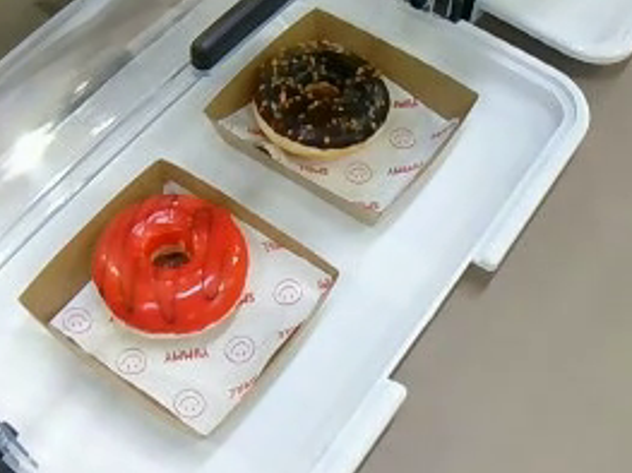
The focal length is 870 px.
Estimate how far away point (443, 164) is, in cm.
59.1
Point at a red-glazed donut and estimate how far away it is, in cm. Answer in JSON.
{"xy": [169, 260], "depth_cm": 49.7}
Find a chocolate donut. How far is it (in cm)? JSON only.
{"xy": [320, 99], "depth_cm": 57.6}
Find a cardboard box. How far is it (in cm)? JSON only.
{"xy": [409, 73], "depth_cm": 61.1}
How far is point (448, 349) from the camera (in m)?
0.528
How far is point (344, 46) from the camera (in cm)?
61.7
